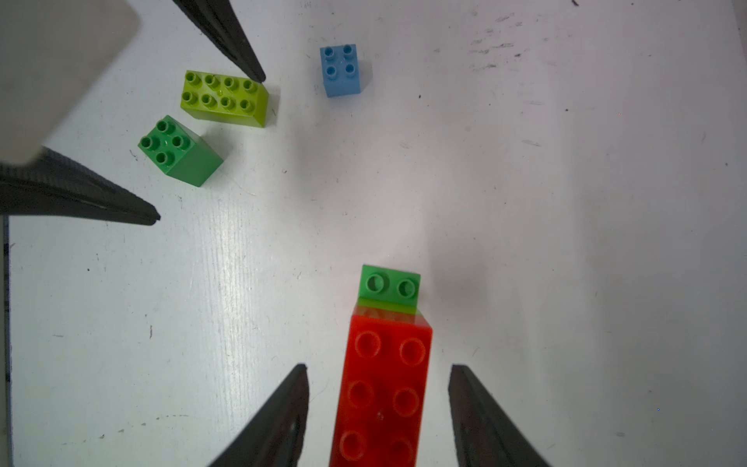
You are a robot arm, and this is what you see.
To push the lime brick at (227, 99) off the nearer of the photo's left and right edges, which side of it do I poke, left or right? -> right
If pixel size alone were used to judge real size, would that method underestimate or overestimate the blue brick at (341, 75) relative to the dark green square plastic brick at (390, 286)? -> underestimate
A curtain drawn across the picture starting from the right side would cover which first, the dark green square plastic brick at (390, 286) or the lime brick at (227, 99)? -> the dark green square plastic brick
